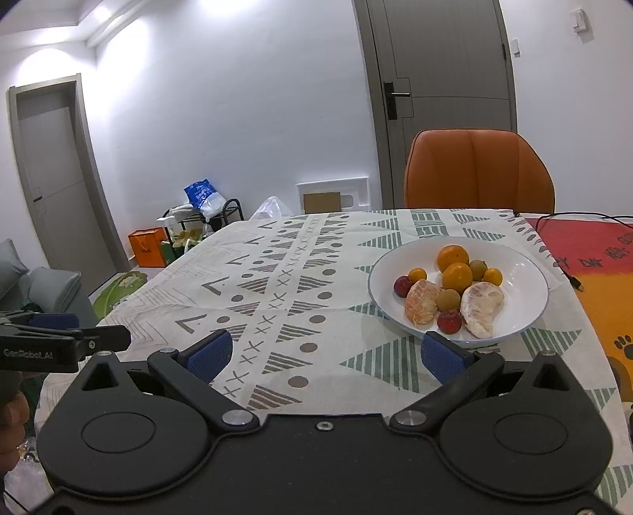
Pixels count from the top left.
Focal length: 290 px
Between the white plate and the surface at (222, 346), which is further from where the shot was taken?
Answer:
the white plate
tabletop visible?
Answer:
yes
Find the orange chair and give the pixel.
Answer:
(479, 170)
